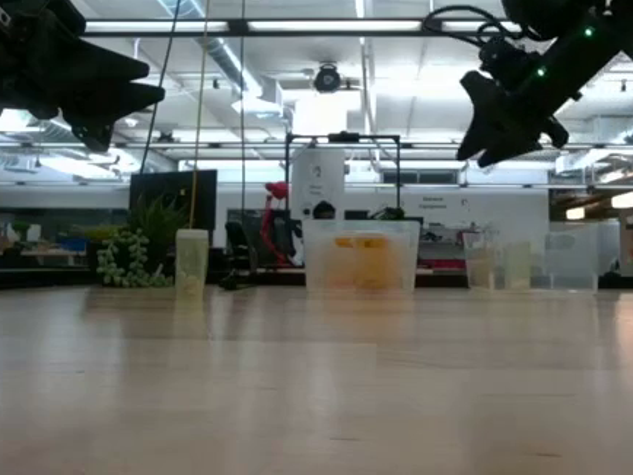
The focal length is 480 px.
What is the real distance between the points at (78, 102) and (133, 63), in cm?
8.3
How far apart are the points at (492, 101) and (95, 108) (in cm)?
37.1
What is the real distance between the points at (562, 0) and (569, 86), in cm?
8.9
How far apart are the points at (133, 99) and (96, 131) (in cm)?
5.1
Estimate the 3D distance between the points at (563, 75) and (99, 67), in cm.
43.5
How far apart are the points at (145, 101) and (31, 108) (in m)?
0.089
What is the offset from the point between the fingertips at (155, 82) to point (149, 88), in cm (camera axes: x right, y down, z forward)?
-1.3, 0.1, 1.7
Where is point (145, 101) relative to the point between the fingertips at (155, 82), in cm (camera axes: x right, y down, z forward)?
-1.5, 1.3, 1.3
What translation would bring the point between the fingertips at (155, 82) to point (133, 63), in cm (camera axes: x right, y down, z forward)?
-0.7, -0.9, -2.3
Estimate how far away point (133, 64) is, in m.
0.387
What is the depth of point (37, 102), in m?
0.399
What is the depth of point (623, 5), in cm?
47.3
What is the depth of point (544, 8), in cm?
50.5
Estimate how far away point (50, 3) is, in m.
0.405
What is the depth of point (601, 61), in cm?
49.2
